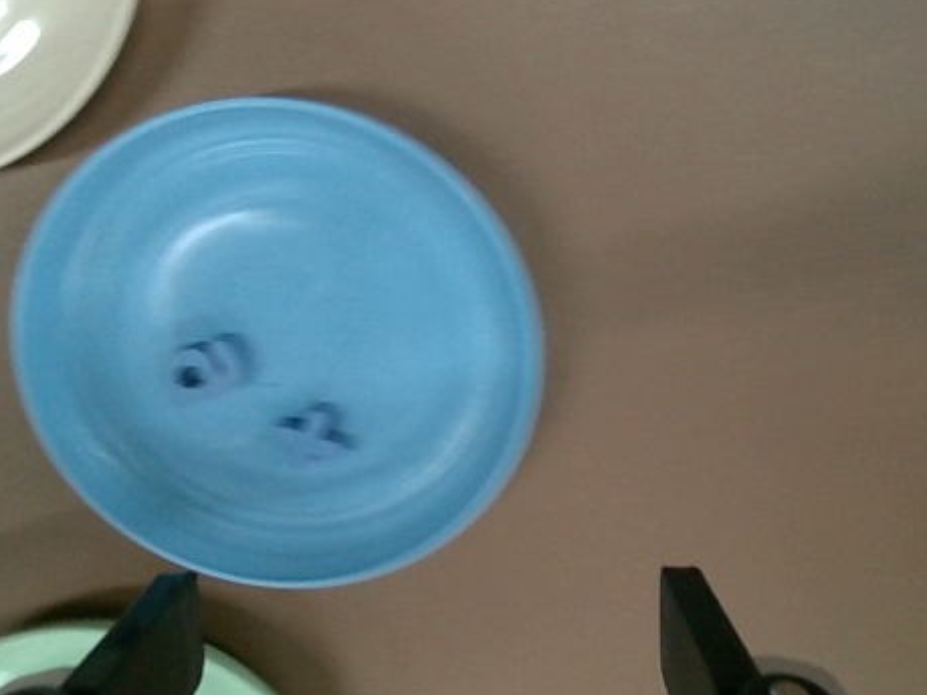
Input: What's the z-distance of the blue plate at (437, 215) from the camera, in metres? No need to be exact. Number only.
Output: 0.30
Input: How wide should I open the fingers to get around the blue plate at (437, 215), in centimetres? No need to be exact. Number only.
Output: 20
